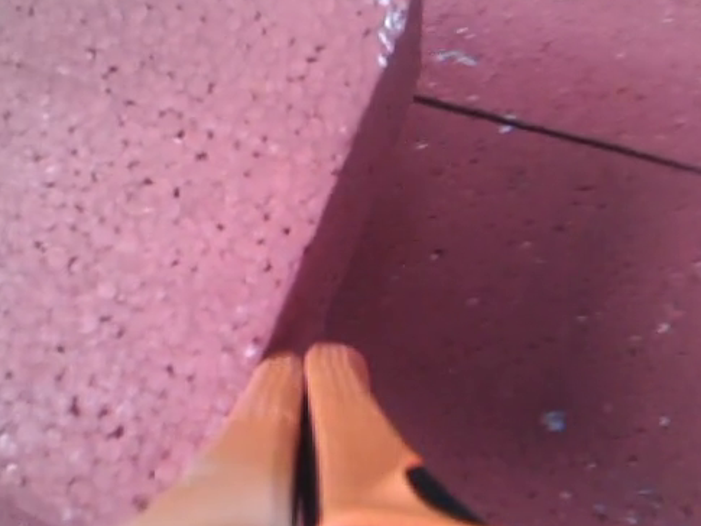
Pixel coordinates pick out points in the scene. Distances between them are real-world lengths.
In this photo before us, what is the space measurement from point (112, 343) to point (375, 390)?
4.49 inches

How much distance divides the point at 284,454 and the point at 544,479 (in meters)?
0.145

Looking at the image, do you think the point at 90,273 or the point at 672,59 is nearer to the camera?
the point at 90,273

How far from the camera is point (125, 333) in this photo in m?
0.120

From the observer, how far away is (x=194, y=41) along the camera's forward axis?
0.124 m

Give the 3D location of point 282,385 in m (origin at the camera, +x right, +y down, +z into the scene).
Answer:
(-0.010, 0.017, 0.101)

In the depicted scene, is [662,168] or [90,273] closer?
[90,273]

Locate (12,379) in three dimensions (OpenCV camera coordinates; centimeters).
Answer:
(-5.8, 2.0, 12.1)

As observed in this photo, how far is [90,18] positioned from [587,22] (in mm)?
150

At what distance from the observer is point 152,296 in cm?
12.0

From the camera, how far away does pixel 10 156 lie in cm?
12.5

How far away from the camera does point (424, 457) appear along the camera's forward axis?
0.711 ft

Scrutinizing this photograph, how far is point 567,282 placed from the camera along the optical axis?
0.692 ft

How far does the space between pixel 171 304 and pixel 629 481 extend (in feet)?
0.479

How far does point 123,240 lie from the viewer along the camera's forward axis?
0.122 meters

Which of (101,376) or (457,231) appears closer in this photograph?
(101,376)

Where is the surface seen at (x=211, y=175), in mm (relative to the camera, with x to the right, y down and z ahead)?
(-24, -15, 122)

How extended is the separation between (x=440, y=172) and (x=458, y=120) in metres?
0.017

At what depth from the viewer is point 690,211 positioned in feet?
0.674

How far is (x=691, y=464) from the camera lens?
203 millimetres

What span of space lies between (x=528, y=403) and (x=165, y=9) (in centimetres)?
14.8
